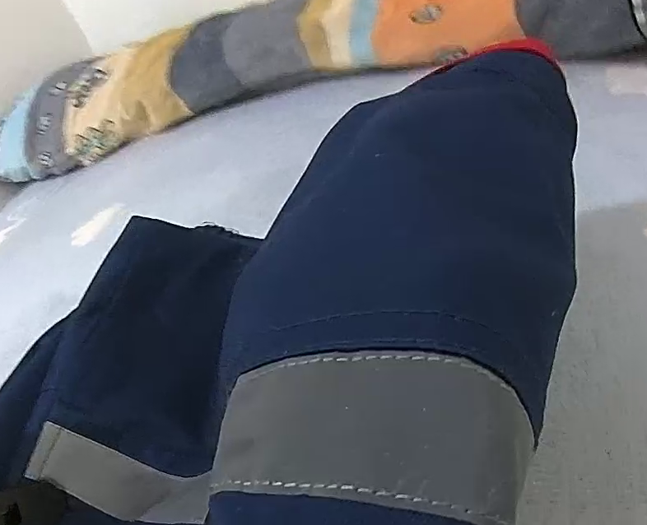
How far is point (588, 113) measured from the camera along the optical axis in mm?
390

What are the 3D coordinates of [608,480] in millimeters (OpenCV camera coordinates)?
(110, 76, 157)

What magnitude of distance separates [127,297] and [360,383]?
0.524 feet

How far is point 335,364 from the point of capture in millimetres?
90

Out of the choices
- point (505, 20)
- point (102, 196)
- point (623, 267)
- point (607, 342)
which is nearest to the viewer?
point (607, 342)

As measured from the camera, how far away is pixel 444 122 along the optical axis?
0.134m

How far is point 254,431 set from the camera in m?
0.088

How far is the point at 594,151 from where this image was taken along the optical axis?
1.108ft

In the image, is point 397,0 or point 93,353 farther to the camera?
point 397,0

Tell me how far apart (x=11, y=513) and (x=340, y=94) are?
556 mm

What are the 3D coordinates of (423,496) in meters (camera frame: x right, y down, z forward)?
(0.016, 0.037, 0.074)

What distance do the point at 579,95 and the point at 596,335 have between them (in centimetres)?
30.7

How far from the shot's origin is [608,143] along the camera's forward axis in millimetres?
342

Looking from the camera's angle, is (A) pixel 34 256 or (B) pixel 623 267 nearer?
(B) pixel 623 267

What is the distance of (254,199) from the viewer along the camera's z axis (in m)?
0.449

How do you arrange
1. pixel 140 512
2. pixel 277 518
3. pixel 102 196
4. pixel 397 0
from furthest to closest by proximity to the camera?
pixel 102 196 > pixel 397 0 > pixel 140 512 > pixel 277 518

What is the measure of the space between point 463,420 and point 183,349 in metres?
0.158

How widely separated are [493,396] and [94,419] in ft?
0.522

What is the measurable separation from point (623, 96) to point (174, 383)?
449mm

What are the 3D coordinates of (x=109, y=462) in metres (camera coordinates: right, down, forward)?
(-0.086, 0.076, 0.177)

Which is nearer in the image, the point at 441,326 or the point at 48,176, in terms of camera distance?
the point at 441,326

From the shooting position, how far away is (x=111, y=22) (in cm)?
123.9

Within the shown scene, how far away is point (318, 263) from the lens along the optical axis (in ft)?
0.348
